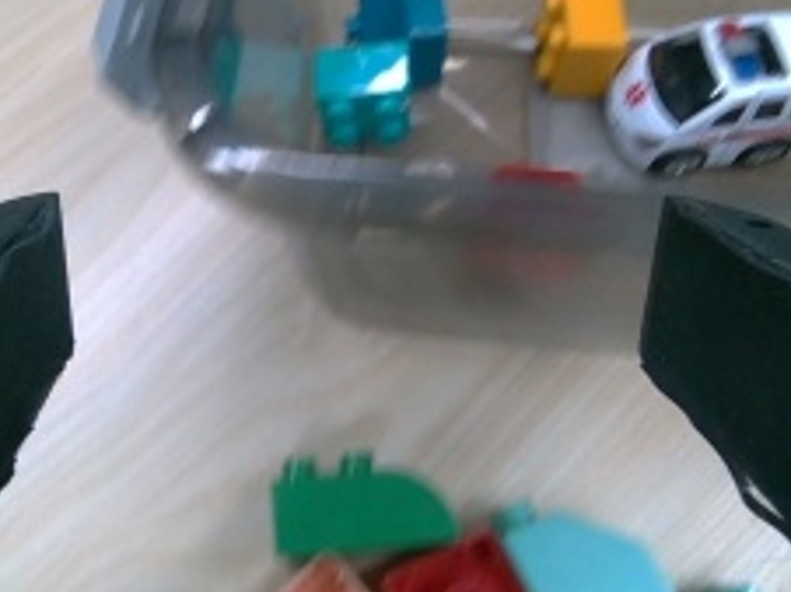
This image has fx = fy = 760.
What depth does the camera see the white toy police car at in cm? Number only.

23.2

Which is nearer to us in this shot, the orange block at (579, 29) or the green block at (358, 509)?

green block

gripper aperture needed for the green block at (358, 509) in cm? Number only.

2.6

From the image, estimate how long the green block at (358, 509) really is. (in cm) Number only.

4.3

how far is it the white toy police car at (722, 92) to the orange block at (579, 29)
(in cm) Number only.

4.9

